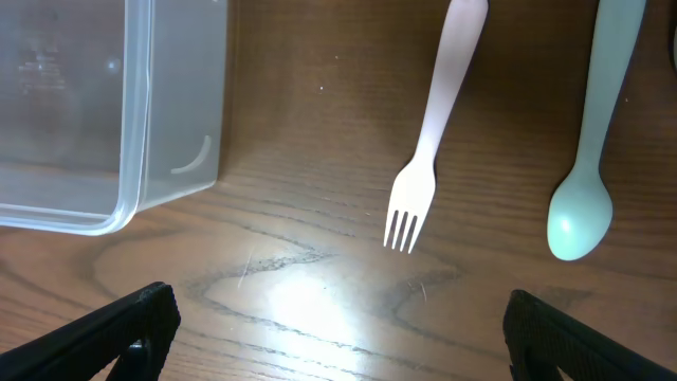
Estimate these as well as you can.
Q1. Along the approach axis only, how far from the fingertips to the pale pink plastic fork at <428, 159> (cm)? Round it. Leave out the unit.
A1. 13

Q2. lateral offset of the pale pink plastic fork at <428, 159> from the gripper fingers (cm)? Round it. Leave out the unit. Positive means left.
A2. -6

